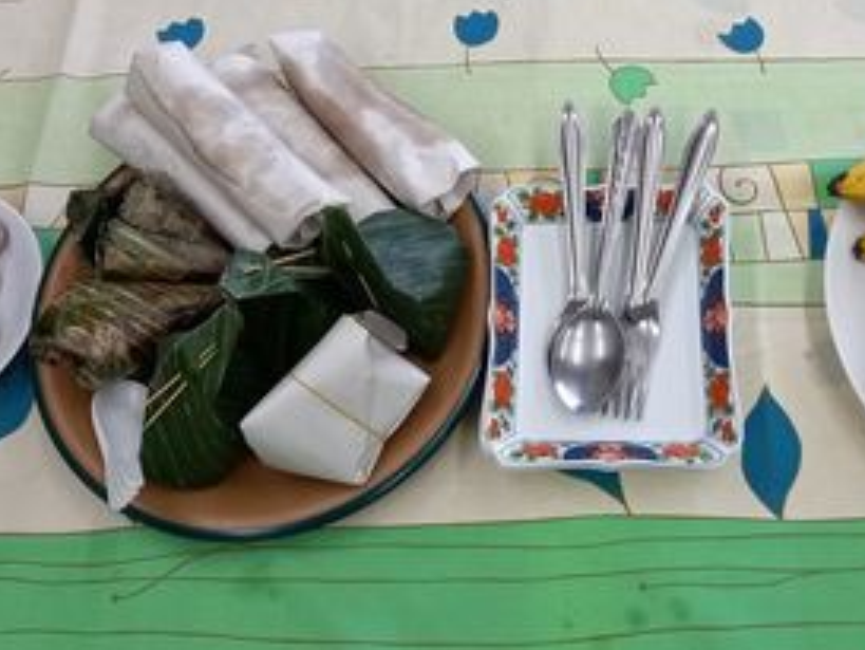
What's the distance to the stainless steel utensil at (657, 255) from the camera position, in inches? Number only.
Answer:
31.6
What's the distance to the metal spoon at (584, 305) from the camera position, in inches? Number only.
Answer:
31.4
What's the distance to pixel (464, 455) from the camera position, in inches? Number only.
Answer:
31.1
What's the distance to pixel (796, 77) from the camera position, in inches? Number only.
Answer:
36.7
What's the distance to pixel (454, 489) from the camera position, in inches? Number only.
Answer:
30.7
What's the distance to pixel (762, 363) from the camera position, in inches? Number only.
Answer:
32.2
